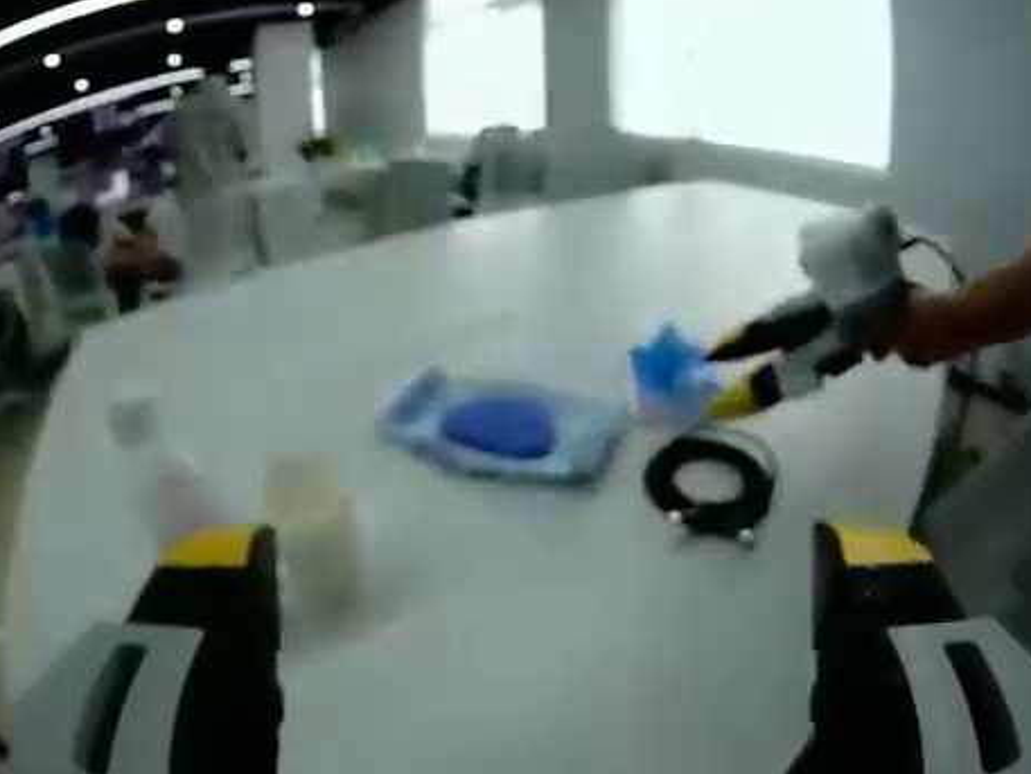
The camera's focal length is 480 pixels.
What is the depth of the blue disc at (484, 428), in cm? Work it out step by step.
Actual size ~ 10.1 cm
Opposite edges: (443, 428), (553, 428)
Size in the image = 553 - 443 = 110 px
Depth = focal length * actual size / size in the image = 480 * 10.1 / 110 = 44.1 cm
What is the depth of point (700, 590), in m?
0.274
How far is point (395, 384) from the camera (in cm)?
52.2
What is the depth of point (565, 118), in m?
3.126
